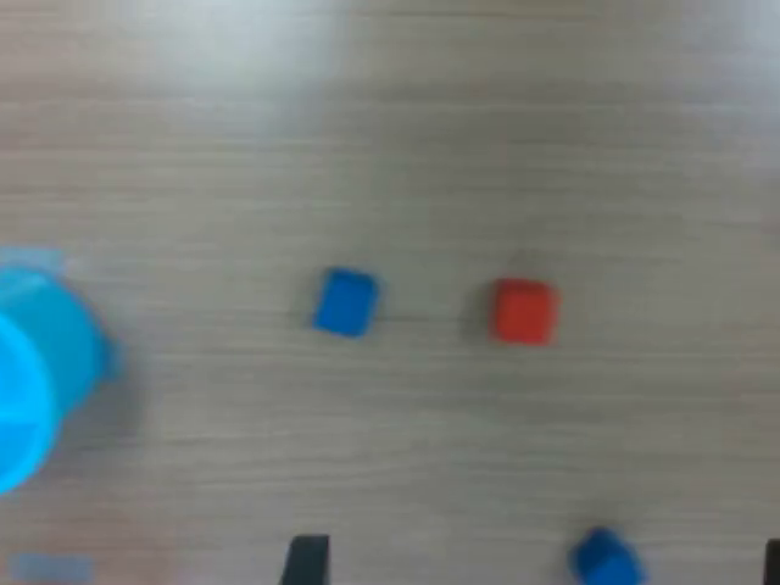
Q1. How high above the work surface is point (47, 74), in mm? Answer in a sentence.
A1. It's 0 mm up.

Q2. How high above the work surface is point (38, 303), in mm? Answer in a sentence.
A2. Its height is 34 mm.

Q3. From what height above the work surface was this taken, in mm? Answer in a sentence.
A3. It's 366 mm up.

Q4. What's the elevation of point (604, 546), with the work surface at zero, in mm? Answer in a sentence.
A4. It's 19 mm up.

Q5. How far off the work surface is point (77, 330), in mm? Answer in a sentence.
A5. Its height is 19 mm.

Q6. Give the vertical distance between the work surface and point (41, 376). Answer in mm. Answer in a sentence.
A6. It's 73 mm up.

